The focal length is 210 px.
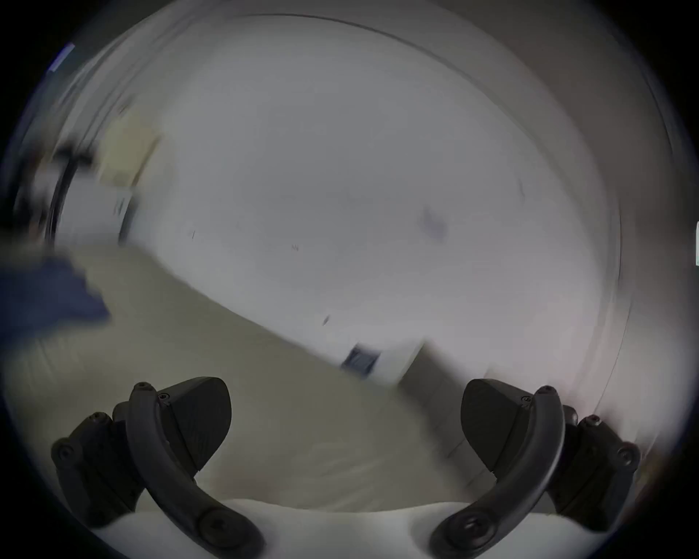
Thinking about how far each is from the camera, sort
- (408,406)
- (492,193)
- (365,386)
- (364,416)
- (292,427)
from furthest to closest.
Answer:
(492,193) > (365,386) > (408,406) > (364,416) > (292,427)

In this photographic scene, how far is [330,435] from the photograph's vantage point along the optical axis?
523mm

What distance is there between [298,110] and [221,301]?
1.196 meters

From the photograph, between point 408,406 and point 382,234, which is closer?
point 408,406

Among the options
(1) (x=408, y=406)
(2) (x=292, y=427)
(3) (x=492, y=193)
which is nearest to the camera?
(2) (x=292, y=427)

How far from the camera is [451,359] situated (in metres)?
1.254

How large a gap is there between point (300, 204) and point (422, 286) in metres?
0.817

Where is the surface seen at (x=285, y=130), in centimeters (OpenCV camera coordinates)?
(-36.3, -84.8, 93.9)

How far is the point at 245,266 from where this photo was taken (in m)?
1.020

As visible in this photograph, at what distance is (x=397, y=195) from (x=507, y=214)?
34.69 inches

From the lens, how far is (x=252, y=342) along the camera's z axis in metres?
0.848

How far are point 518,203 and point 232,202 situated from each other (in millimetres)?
1943

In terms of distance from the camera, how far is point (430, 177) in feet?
3.502

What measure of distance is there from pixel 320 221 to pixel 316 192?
0.159 m

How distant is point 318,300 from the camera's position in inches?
43.89

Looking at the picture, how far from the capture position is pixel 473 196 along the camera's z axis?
1.113 metres

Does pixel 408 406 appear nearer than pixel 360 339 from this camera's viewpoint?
Yes

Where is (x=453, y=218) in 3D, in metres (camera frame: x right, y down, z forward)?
(0.634, -0.371, 1.123)

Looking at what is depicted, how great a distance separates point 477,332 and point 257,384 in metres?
1.372

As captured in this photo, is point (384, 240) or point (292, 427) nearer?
point (292, 427)

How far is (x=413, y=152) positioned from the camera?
102.8 centimetres

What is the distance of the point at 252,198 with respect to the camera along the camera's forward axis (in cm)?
98.1

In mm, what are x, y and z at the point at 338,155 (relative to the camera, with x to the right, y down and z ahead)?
(-59, -677, 996)
